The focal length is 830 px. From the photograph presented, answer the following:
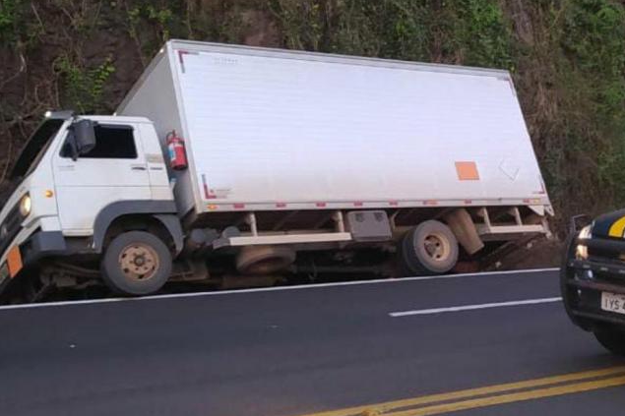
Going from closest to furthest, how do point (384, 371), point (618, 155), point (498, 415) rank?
point (498, 415), point (384, 371), point (618, 155)

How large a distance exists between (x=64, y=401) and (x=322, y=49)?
13.4 metres

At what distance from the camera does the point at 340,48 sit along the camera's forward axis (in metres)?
17.8

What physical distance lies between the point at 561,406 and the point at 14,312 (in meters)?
6.19

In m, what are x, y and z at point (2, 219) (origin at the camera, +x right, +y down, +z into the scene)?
(-4.27, 0.16, 11.38)

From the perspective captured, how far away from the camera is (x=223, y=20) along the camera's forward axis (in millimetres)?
17215

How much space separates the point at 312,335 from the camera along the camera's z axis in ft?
25.8

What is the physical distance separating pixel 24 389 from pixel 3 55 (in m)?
10.9

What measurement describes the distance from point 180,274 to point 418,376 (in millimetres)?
6063

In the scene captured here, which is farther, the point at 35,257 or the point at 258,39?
the point at 258,39

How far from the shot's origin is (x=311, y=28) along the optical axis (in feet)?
58.3

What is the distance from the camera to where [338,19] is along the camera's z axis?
59.9ft

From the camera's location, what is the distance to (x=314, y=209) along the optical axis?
1208cm

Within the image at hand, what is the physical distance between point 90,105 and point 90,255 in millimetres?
5492

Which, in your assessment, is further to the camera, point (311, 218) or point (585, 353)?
point (311, 218)

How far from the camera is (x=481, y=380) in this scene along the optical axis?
6.22 m

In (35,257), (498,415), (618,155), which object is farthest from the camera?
(618,155)

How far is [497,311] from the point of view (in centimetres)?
921

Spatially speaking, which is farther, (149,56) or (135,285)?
(149,56)

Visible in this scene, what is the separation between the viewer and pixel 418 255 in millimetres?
13041

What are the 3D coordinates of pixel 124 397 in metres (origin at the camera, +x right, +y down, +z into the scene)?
(-1.30, 1.31, 5.71)

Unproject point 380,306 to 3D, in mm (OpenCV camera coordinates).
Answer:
(791, 1147, 9626)

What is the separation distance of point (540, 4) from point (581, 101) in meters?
2.94
